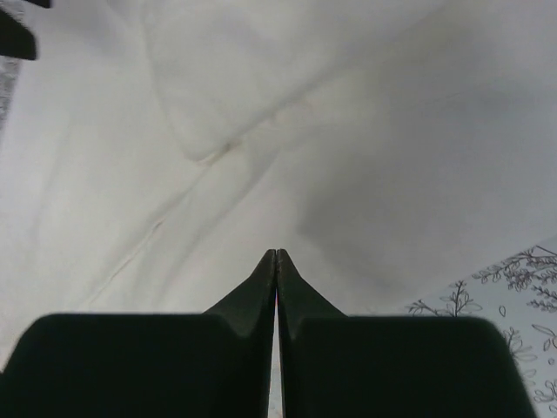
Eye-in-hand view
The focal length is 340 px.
**Which is closer to where the photo was taken from, the spot at pixel (243, 374) or the spot at pixel (388, 67)?**
the spot at pixel (243, 374)

**Work out whether the spot at pixel (526, 199) or the spot at pixel (182, 196) is the more distant one.**
the spot at pixel (182, 196)

**How far is the spot at pixel (97, 72) away from the spot at pixel (526, 199), in cm? A rough figure will do. Spell it out.**
twenty-one centimetres

**Looking at this photo, what's the depth of the spot at pixel (103, 144), in cm? A rough figure will do. Spell it out.**
twenty centimetres

**Let me know the depth of the spot at pixel (463, 401). I need it in cm. A rough figure will do. Spell it out.**
three centimetres

